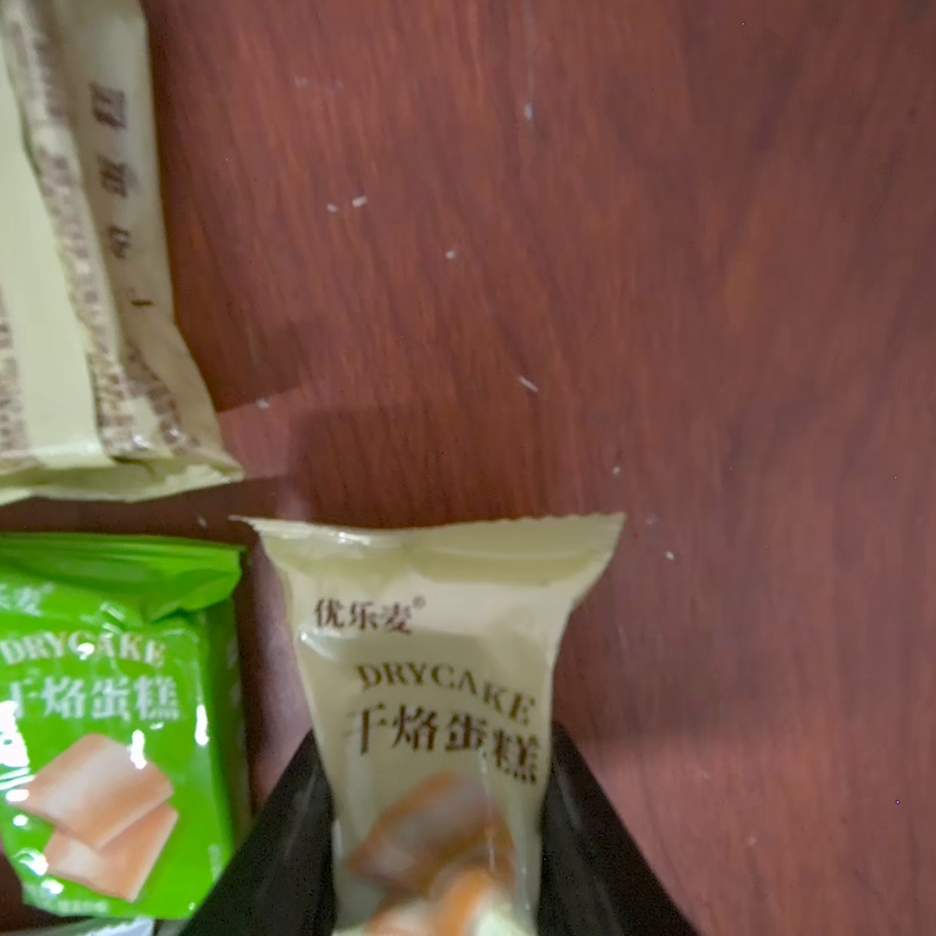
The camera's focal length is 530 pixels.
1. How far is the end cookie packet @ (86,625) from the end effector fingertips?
63 millimeters
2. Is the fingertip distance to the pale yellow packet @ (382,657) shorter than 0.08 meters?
Yes
